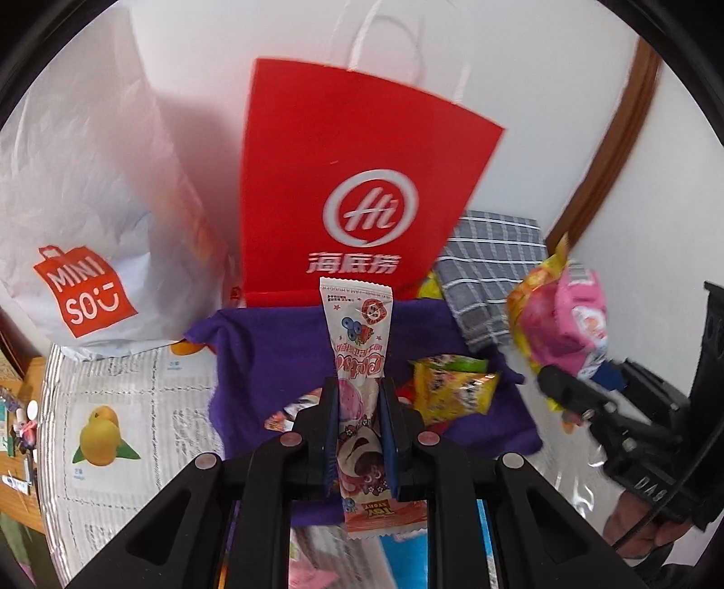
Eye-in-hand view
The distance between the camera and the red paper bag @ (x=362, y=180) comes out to 8 inches.
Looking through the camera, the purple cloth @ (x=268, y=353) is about 11 inches away.
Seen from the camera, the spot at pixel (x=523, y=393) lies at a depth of 13 inches.
